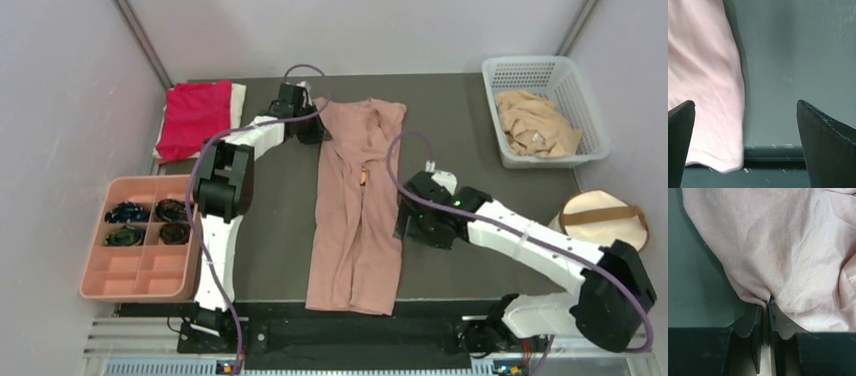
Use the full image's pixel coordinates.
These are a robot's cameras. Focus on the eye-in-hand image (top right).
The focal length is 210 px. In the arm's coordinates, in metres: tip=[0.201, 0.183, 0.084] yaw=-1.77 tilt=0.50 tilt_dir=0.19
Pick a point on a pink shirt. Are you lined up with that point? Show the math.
Pink shirt: at (670, 53)
Spot straight below the gripper: (760, 66)
Gap right in the image ≈ -0.097 m
Gap up in the image ≈ 0.009 m
Image right, in the arm's axes = (cos(yaw), sin(yaw)) = (cos(-1.77), sin(-1.77)) = (-0.198, -0.980)
Image up, in the arm's axes = (-sin(yaw), cos(yaw)) = (0.980, -0.198)
Move = gap right · image right + gap up · image up = -0.097 · (-0.198, -0.980) + 0.009 · (0.980, -0.198) = (0.028, 0.093) m
New position = tip + move = (0.201, 0.183) + (0.028, 0.093) = (0.229, 0.276) m
Length of the move = √(0.028² + 0.093²) = 0.097 m
Lined up (within 0.02 m)? 0.097 ≥ 0.02, so no
